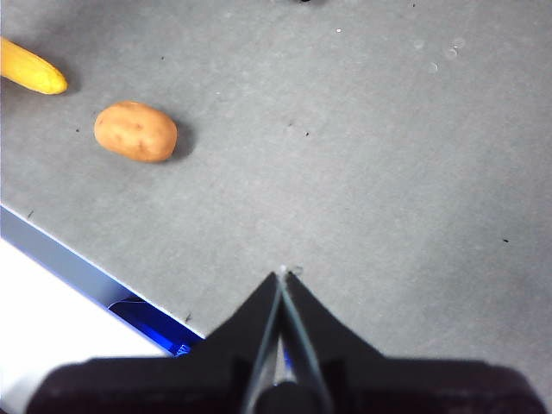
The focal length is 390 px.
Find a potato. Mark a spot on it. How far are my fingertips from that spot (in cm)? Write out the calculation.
Where the fingertips would meet: at (282, 280), depth ≈ 13.4 cm
Potato: at (133, 129), depth ≈ 41.1 cm
Forward = object depth − fingertip depth = 41.1 − 13.4 = 27.7 cm
Right of the fingertips ≈ -15.8 cm
Down from the fingertips ≈ -10.6 cm
Total distance = √(forward² + right² + down²) = √(27.7² + (-15.8)² + (-10.6)²) = 33.6 cm
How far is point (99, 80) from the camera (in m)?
0.49
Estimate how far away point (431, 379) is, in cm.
5.5
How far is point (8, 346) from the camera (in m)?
0.40
